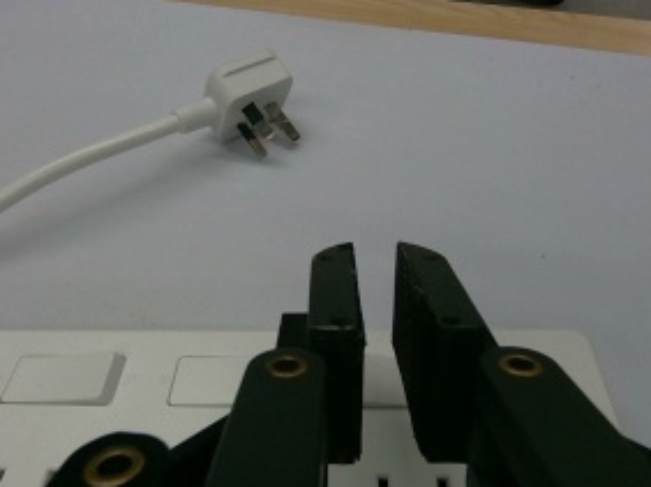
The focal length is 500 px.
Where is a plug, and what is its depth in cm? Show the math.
Location: (248, 86)
Opposite edges: (186, 131), (286, 95)
Size in the image = √((286 − 186)² + (131 − 95)²) = 106 px
Real size ≈ 4.8 cm
Depth = focal length × real size / size in the image = 500 × 4.8 / 106 = 22.6 cm
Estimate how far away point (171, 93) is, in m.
0.27
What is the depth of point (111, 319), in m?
0.17
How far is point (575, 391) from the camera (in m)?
0.06
